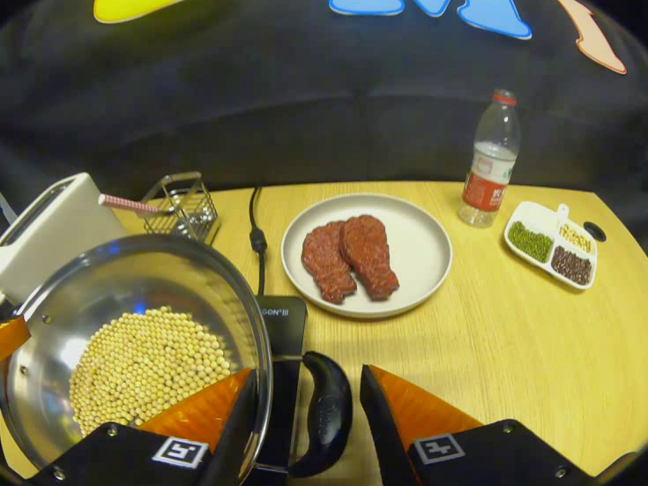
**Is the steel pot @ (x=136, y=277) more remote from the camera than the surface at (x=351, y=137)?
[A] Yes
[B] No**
B

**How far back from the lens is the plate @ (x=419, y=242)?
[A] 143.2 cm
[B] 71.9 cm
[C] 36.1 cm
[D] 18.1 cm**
C

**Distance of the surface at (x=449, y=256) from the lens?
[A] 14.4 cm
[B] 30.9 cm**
B

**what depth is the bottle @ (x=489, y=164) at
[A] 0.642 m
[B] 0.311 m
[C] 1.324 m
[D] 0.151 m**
B

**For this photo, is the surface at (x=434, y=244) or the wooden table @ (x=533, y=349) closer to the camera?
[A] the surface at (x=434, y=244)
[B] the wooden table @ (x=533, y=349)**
B

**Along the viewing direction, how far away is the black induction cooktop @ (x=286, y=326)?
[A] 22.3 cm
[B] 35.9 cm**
A

